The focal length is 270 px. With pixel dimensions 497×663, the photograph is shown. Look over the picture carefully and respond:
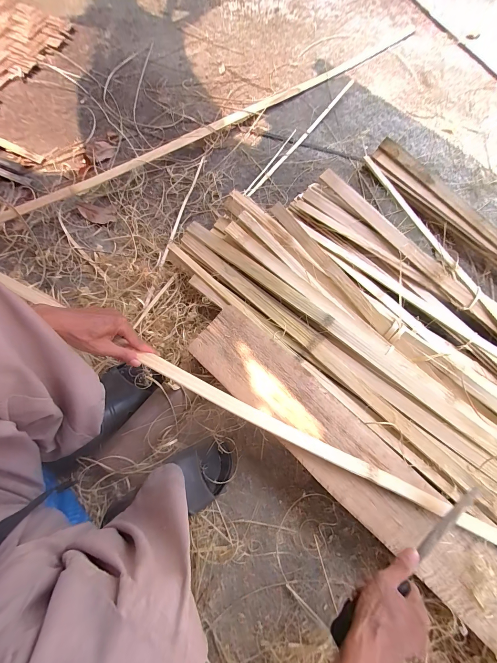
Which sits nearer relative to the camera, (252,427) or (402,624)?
(402,624)

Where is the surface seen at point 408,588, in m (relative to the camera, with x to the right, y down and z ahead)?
(0.220, 0.354, 0.370)

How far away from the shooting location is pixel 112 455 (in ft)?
1.564

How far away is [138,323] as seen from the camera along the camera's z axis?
0.570 m

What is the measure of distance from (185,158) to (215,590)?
39.37 inches

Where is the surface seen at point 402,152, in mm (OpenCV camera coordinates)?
(400, -465, 698)

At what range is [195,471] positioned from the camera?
49.6 cm

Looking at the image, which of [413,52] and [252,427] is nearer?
[252,427]

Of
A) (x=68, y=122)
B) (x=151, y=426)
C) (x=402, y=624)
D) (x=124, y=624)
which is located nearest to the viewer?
(x=124, y=624)

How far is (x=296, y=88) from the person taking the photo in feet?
2.774

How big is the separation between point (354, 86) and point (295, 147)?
31.8 cm

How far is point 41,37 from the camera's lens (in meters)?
0.883

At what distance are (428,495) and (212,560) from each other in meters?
0.391

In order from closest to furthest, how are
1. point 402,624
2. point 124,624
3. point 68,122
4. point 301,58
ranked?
1. point 124,624
2. point 402,624
3. point 68,122
4. point 301,58

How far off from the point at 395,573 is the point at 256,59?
1.326 metres

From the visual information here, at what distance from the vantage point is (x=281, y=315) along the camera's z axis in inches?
21.98

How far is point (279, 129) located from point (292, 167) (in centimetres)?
14.2

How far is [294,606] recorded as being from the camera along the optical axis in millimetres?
471

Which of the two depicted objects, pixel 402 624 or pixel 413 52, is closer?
pixel 402 624

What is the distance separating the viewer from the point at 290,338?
54.7 cm

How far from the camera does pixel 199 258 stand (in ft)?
1.973

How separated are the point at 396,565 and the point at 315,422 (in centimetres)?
21.0

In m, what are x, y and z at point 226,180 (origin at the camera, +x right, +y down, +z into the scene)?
(-0.062, -0.420, 0.746)
